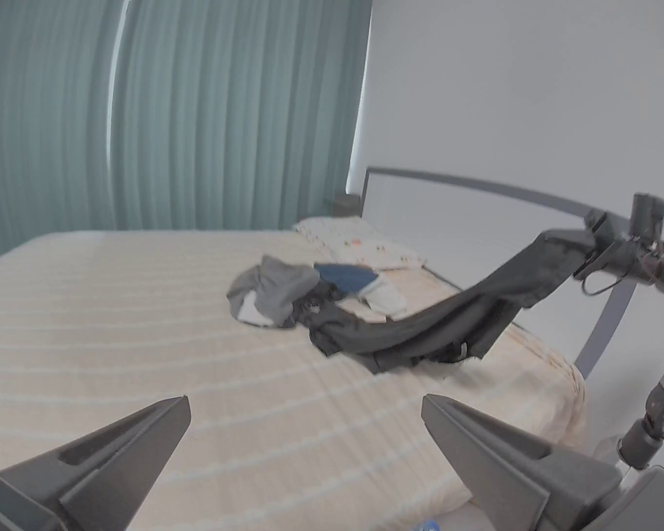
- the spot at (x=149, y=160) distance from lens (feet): 4
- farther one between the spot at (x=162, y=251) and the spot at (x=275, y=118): spot at (x=275, y=118)
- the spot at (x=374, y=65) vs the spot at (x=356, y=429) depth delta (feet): 4
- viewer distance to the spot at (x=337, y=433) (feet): 1
